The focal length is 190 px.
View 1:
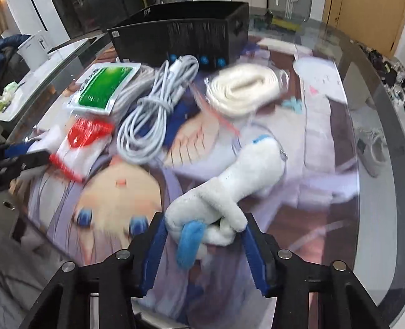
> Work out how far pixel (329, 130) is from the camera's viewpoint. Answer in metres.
About 0.16 meters.
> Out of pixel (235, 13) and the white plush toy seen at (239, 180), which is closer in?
The white plush toy seen at (239, 180).
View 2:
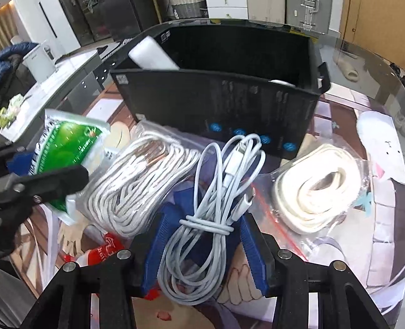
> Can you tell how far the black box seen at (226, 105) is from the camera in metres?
About 0.13 meters.
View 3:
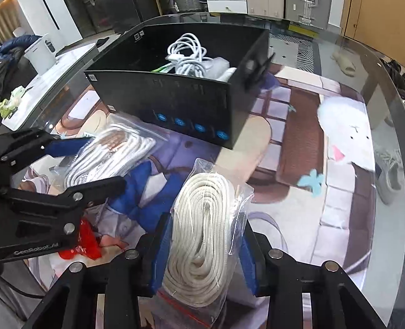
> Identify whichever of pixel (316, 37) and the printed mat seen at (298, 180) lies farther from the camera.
Pixel (316, 37).
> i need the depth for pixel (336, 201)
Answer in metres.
About 0.13 meters.
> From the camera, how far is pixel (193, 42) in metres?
About 0.19 meters.
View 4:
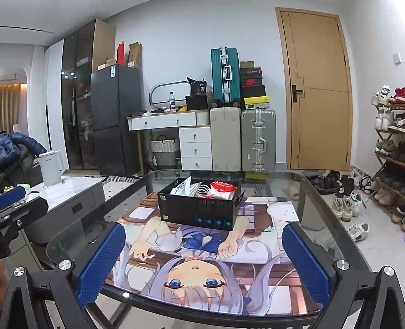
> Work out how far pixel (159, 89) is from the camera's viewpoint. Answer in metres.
About 2.36 meters.
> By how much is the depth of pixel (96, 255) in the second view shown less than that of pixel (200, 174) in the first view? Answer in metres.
0.04 meters.
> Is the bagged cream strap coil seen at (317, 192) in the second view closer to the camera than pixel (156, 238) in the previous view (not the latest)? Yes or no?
No.
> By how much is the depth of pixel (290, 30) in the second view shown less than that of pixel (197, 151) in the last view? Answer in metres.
1.65 meters.
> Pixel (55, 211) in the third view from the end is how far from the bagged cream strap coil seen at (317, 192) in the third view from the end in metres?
About 0.18 meters.
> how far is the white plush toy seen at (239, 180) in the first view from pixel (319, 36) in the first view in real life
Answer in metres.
About 1.84 meters.
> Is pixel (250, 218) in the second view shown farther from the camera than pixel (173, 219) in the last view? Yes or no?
No.
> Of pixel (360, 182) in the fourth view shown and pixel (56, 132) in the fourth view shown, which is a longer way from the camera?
Pixel (56, 132) in the fourth view shown.
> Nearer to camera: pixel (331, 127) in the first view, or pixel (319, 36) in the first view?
Pixel (331, 127) in the first view.
